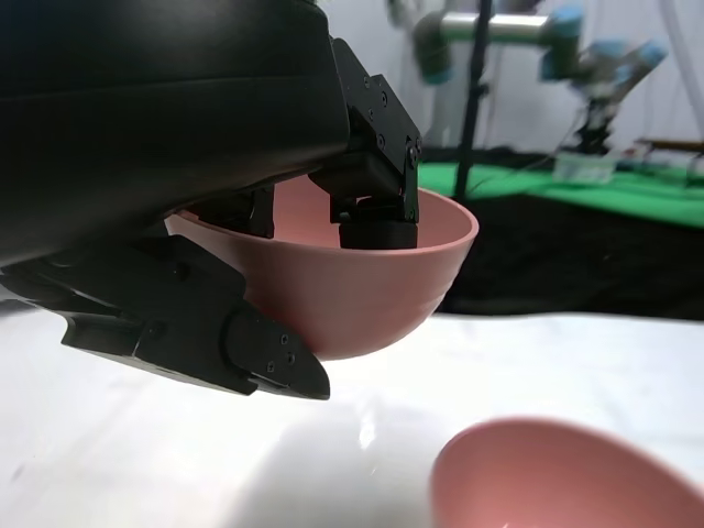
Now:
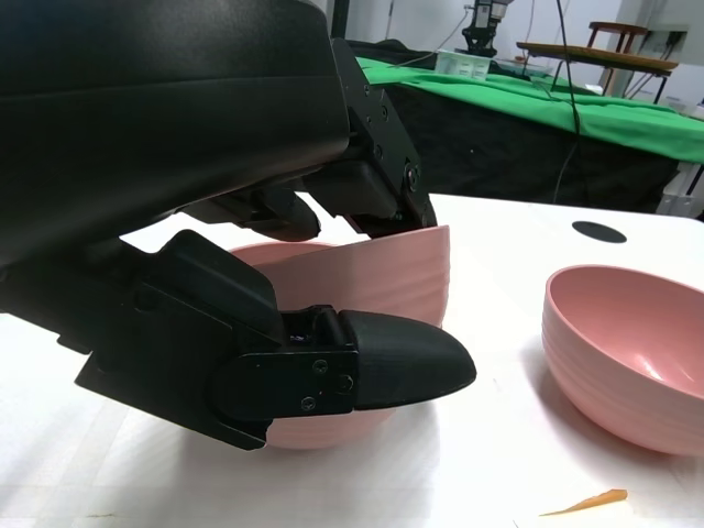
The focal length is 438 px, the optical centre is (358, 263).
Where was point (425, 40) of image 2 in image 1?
[527, 138]
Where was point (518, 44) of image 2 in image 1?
[638, 141]
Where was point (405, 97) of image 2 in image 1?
[532, 206]
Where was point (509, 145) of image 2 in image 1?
[650, 250]
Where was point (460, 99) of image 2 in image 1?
[591, 206]
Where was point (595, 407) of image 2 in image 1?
out of view
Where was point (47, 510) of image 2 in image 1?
out of view
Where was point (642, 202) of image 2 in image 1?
out of view
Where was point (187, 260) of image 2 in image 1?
on the gripper
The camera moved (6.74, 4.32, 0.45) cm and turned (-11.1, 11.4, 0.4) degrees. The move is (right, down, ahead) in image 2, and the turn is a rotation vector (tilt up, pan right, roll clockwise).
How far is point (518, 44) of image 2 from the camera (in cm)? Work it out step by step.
In image 1: (638, 141)
Lens distortion: small
Without the rotation = (638, 141) rotated by (11.1, -11.4, -0.4) degrees = (542, 59)
Parallax in x = 542 - 518 = 24 px
Pixels from centre = 542 - 358 = 184 px
Depth = (focal length * move right - pixels from centre * move ahead) / parallax = (438 * 6.74 - 184 * 0.45) / 24 = (2952.12 - 82.8) / 24 = 2869.32 / 24 = 119.6 cm
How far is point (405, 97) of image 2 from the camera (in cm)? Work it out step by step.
In image 1: (532, 206)
Lens distortion: small
Without the rotation = (532, 206) rotated by (11.1, -11.4, -0.4) degrees = (442, 121)
Parallax in x = 442 - 405 = 37 px
Pixels from centre = 442 - 358 = 84 px
Depth = (focal length * move right - pixels from centre * move ahead) / parallax = (438 * 6.74 - 84 * 0.45) / 37 = (2952.12 - 37.8) / 37 = 2914.32 / 37 = 78.8 cm
